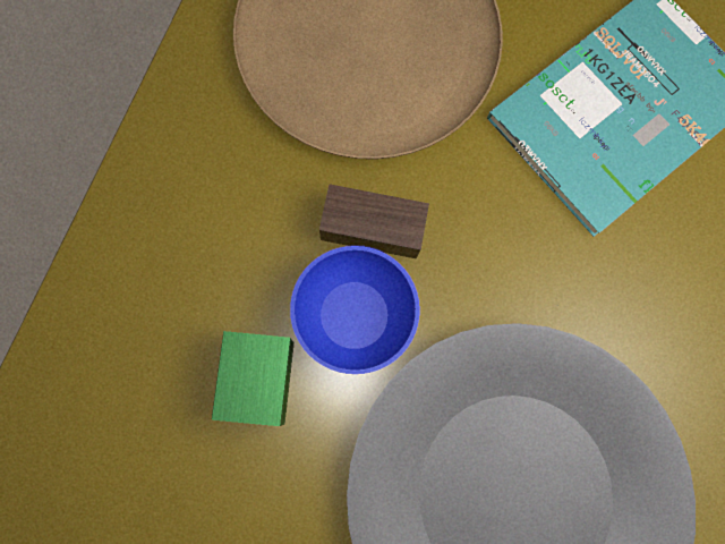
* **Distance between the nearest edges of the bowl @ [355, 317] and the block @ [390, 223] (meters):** 0.007
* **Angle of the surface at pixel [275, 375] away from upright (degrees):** 90
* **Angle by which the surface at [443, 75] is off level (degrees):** 0
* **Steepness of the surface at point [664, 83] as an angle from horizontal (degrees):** 0
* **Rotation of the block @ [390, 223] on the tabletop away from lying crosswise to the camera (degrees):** 11
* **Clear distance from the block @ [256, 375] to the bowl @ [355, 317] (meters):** 0.004
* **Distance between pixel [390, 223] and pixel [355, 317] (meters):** 0.078
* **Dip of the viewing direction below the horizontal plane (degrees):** 79
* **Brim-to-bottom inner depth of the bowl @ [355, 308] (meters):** 0.034
